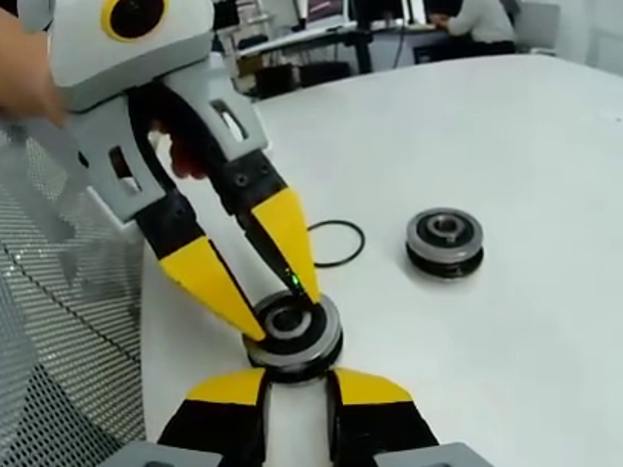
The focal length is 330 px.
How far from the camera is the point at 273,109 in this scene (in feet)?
1.660

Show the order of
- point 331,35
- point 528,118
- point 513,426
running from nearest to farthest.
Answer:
point 513,426 < point 528,118 < point 331,35

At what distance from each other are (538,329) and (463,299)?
0.043m

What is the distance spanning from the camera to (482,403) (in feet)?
0.335

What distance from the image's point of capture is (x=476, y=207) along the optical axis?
7.97 inches

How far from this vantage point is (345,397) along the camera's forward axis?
3.55 inches

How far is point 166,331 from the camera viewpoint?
161 mm

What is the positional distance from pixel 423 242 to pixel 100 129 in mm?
162

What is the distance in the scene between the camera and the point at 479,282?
0.151 metres

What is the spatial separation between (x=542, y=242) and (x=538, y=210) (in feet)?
0.119

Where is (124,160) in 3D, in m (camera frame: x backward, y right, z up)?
(-0.118, -0.078, 0.030)

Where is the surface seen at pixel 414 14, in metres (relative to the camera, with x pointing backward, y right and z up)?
(-3.117, 1.278, 2.603)

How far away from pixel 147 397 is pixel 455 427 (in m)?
0.134

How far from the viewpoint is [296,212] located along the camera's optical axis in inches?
5.25

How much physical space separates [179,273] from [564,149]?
346 millimetres

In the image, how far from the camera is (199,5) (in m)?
0.107

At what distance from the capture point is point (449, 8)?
238.4cm

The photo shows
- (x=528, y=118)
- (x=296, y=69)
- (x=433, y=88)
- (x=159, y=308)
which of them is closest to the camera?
(x=159, y=308)

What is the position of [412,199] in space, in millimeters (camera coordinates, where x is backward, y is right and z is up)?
(-223, 72, 23)

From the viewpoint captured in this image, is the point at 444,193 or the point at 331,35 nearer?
the point at 444,193

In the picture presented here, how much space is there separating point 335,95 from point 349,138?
21.3cm

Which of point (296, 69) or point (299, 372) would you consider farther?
point (296, 69)
